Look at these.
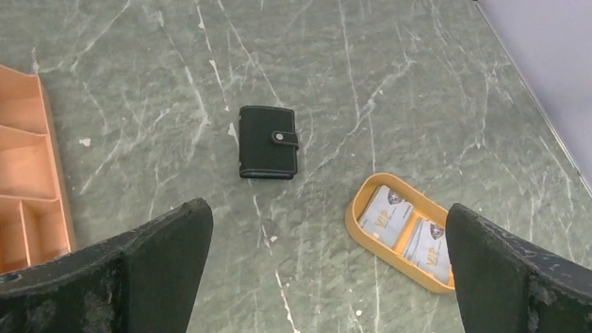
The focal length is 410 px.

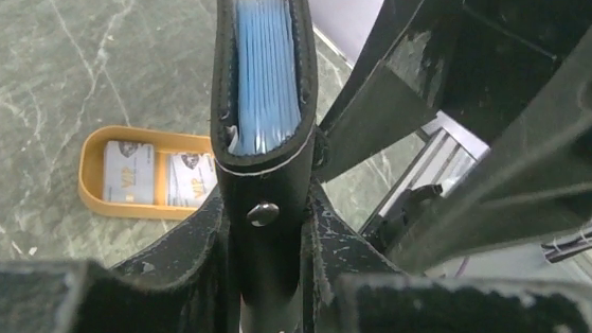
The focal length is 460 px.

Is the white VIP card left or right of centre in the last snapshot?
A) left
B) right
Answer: A
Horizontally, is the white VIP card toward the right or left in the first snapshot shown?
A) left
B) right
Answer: B
